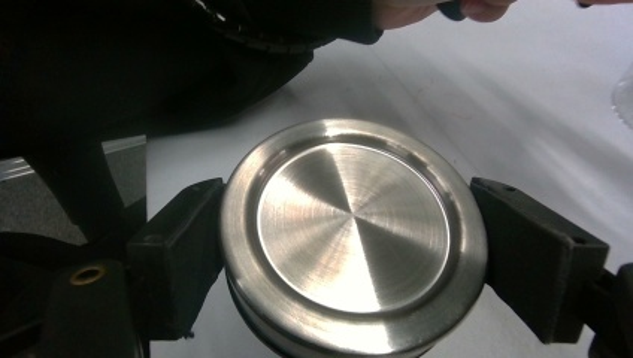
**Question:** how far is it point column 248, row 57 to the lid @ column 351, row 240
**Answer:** 151 millimetres

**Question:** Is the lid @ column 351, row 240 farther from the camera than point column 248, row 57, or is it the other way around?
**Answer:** point column 248, row 57

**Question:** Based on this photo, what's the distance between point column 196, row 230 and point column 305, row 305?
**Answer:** 29 millimetres

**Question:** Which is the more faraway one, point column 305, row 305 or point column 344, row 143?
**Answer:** point column 344, row 143

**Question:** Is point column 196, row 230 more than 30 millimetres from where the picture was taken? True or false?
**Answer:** true

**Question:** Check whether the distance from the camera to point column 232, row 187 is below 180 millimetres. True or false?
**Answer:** true

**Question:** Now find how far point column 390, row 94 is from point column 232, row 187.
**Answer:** 201 millimetres

